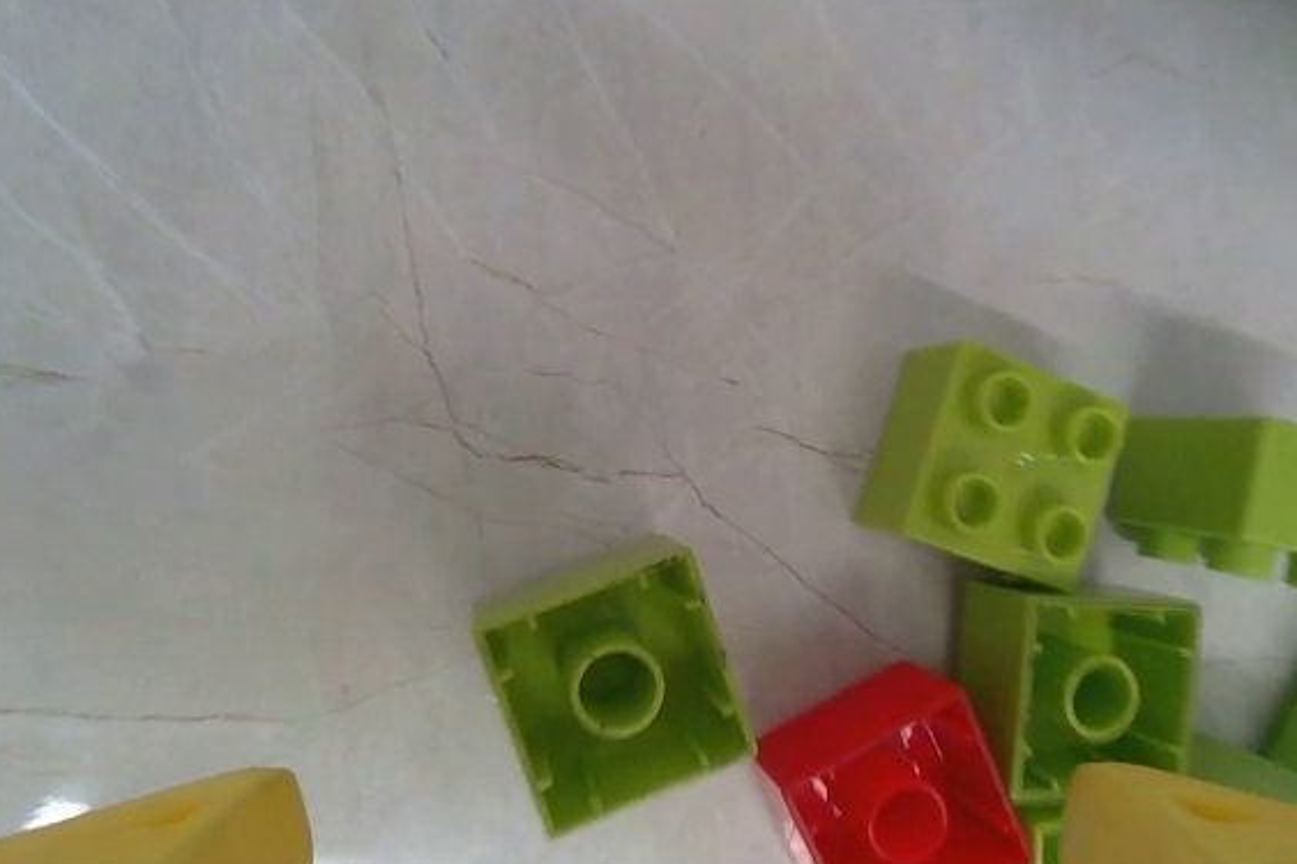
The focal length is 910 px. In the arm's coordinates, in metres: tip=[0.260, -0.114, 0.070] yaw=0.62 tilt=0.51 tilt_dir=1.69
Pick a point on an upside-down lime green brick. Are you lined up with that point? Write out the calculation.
Upside-down lime green brick: at (616, 685)
Going straight down, the gripper lands at: (617, 721)
Error right in the image ≈ 0.002 m
Error up in the image ≈ 0.004 m
Image right, in the arm's axes = (cos(yaw), sin(yaw)) = (cos(0.62), sin(0.62)) = (0.814, 0.581)
Image up, in the arm's axes = (-sin(yaw), cos(yaw)) = (-0.581, 0.814)
Move = error right * image right + error up * image up = 0.002 * (0.814, 0.581) + 0.004 * (-0.581, 0.814) = (-0.001, 0.004) m
Goal = tip + move = (0.260, -0.114) + (-0.001, 0.004) = (0.259, -0.110) m
Distance to move = sqrt((-0.001)^2 + 0.004^2) = 0.004 m
Lined up (within 0.02 m)? 0.004 < 0.02, so yes
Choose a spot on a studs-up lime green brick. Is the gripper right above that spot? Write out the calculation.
Studs-up lime green brick: at (994, 466)
Going straight down, the gripper lands at: (617, 721)
Error right in the image ≈ 0.059 m
Error up in the image ≈ 0.035 m
Image right, in the arm's axes = (cos(yaw), sin(yaw)) = (cos(0.62), sin(0.62)) = (0.814, 0.581)
Image up, in the arm's axes = (-sin(yaw), cos(yaw)) = (-0.581, 0.814)
Move = error right * image right + error up * image up = 0.059 * (0.814, 0.581) + 0.035 * (-0.581, 0.814) = (0.028, 0.063) m
Goal = tip + move = (0.260, -0.114) + (0.028, 0.063) = (0.288, -0.051) m
Distance to move = sqrt(0.028^2 + 0.063^2) = 0.069 m
Lined up (within 0.02 m)? 0.069 >= 0.02, so no
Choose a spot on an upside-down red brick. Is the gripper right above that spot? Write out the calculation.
Upside-down red brick: at (897, 805)
Going straight down, the gripper lands at: (617, 721)
Error right in the image ≈ 0.044 m
Error up in the image ≈ -0.016 m
Image right, in the arm's axes = (cos(yaw), sin(yaw)) = (cos(0.62), sin(0.62)) = (0.814, 0.581)
Image up, in the arm's axes = (-sin(yaw), cos(yaw)) = (-0.581, 0.814)
Move = error right * image right + error up * image up = 0.044 * (0.814, 0.581) + (-0.016) * (-0.581, 0.814) = (0.045, 0.013) m
Goal = tip + move = (0.260, -0.114) + (0.045, 0.013) = (0.305, -0.101) m
Distance to move = sqrt(0.045^2 + 0.013^2) = 0.047 m
Lined up (within 0.02 m)? 0.047 >= 0.02, so no
